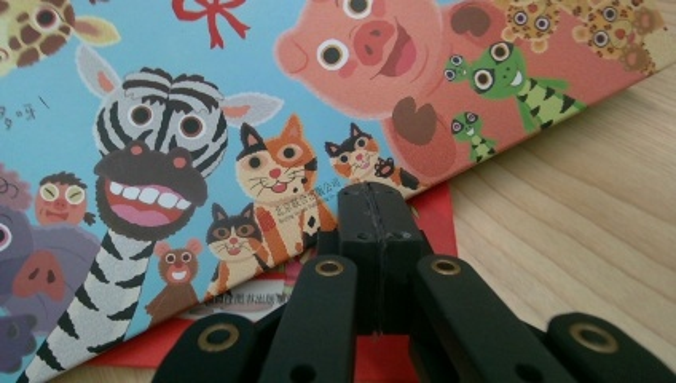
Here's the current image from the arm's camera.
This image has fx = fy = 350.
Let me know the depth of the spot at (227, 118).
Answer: 9.6 cm
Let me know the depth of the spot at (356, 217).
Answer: 8.1 cm
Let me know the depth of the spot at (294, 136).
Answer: 10.4 cm
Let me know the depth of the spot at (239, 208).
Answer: 10.1 cm
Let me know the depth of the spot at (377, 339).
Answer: 10.1 cm
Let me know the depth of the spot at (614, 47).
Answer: 11.3 cm
